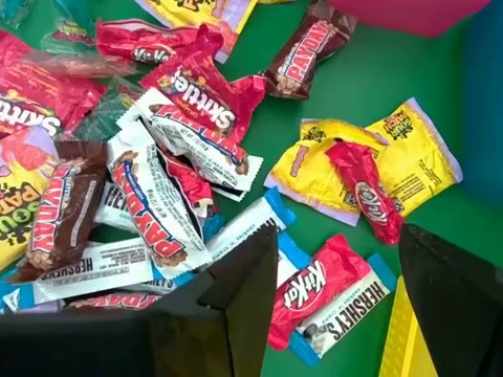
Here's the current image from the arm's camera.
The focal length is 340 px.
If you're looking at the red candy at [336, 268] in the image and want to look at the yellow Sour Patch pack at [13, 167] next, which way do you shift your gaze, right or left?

left

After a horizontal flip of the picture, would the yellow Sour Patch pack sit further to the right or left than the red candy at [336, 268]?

right

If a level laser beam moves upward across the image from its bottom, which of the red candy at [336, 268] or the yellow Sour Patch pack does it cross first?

the red candy

